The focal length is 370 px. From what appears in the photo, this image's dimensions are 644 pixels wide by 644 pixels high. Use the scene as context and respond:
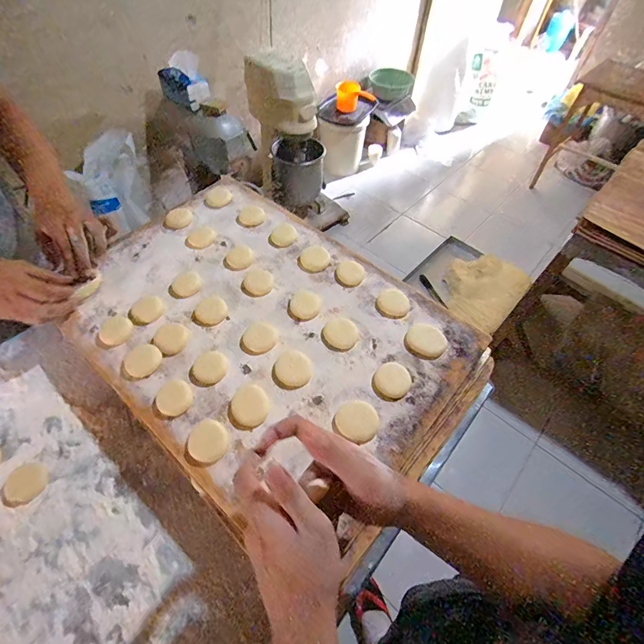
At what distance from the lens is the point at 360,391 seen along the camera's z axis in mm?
499

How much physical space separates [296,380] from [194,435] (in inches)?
5.81

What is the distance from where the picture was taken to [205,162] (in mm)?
1657

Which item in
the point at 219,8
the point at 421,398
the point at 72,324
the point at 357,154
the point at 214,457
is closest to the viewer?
the point at 214,457

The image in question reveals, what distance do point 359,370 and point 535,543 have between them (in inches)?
10.63

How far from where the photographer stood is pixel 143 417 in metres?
0.474

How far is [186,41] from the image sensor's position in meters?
1.603

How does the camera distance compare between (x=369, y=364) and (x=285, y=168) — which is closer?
(x=369, y=364)

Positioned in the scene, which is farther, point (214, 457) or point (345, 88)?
point (345, 88)

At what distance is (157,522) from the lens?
0.466 m

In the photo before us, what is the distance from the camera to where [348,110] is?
90.45 inches

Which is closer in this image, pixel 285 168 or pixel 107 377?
pixel 107 377

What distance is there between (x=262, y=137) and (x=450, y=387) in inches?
66.26

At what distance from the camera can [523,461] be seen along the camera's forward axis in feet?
2.999

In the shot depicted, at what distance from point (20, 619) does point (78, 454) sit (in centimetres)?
18.0

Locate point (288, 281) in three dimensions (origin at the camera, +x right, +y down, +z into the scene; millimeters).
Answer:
(-56, -67, 610)

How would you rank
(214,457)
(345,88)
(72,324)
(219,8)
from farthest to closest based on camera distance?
(345,88) → (219,8) → (72,324) → (214,457)

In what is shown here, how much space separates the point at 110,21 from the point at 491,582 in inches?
86.06

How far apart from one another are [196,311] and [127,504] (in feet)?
0.908

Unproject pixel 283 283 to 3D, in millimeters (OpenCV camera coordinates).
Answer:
(-64, -65, 608)

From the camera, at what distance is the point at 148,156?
1.731 metres

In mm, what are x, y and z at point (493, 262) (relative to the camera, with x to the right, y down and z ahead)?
(965, -334, 2052)

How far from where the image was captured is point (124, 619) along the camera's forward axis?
41.2cm
